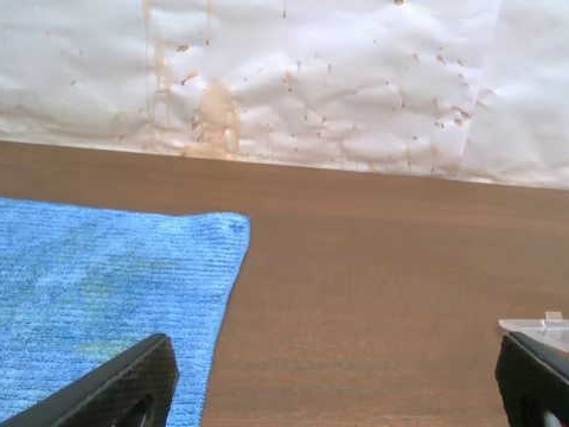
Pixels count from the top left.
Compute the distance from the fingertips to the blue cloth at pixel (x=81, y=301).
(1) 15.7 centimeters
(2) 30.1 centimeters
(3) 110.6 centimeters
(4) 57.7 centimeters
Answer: 2
